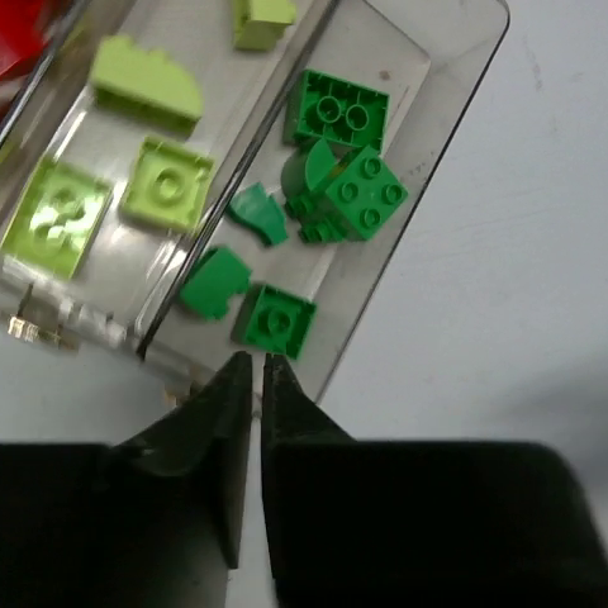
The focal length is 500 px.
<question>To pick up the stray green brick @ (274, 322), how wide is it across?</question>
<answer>0.035 m.</answer>
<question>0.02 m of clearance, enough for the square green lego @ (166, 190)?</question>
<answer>No.</answer>
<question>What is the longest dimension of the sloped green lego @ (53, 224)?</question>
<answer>0.045 m.</answer>
